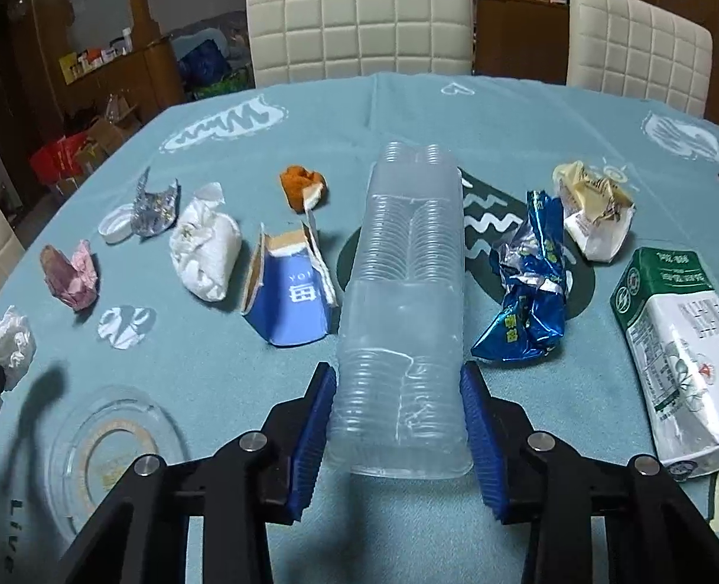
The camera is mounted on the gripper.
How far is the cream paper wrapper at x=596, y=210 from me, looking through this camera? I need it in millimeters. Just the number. 185
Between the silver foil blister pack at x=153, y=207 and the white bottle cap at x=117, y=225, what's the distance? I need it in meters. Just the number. 0.040
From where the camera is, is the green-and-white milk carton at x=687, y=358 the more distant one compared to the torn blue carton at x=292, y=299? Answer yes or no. No.
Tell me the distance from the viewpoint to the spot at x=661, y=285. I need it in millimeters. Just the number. 122
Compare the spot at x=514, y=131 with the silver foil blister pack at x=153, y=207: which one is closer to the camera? silver foil blister pack at x=153, y=207
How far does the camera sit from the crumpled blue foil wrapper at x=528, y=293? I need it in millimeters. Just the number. 150
